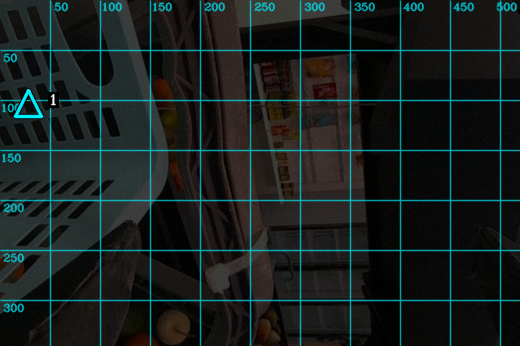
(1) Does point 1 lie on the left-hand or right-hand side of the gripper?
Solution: Left.
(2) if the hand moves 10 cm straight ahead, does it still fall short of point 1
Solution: Yes.
